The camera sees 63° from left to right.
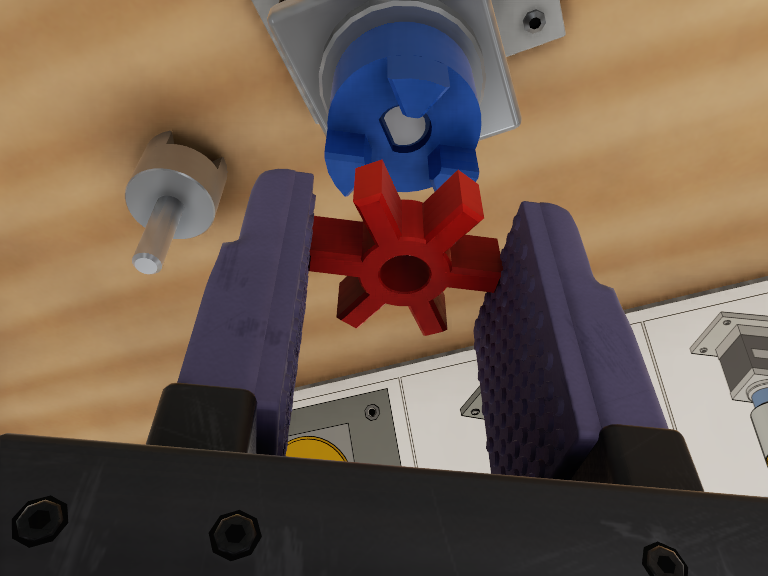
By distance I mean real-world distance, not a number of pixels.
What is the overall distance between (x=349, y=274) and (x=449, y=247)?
2.1 centimetres

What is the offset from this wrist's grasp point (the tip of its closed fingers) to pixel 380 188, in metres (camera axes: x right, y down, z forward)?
(-0.005, -0.012, -0.018)

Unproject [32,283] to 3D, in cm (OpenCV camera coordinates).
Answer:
(-20.4, -0.3, 36.6)

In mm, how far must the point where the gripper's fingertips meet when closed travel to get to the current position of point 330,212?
202

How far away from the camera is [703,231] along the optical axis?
1.102 ft

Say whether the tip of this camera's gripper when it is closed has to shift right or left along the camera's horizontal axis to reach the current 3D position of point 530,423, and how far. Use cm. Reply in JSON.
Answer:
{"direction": "right", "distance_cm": 1.9}

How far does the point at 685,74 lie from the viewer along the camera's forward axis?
0.900ft

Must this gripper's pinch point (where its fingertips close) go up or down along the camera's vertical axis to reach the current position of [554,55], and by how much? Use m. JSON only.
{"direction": "up", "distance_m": 0.093}

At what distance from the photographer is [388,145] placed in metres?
0.168

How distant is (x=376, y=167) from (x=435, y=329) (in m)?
0.038

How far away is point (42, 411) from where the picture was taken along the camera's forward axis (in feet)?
1.501

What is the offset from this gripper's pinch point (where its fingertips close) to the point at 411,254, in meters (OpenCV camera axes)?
(0.001, 0.000, -0.010)

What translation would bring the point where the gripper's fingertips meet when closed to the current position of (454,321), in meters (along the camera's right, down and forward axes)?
(0.039, 0.026, 0.256)

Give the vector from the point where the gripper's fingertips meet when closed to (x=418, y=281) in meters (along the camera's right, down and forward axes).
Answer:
(0.003, 0.005, -0.002)

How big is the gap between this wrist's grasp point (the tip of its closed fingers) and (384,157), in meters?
0.049

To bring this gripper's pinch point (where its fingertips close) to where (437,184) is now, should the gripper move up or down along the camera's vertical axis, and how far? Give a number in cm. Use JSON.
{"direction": "up", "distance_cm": 2.1}

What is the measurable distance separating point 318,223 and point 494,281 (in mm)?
37

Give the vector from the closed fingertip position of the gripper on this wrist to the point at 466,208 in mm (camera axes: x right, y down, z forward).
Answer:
(11, -8, -17)

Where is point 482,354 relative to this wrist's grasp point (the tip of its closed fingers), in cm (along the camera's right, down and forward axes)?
(1.7, 2.0, 0.2)

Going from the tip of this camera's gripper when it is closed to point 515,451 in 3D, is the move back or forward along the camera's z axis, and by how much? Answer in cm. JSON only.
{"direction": "back", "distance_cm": 2.6}
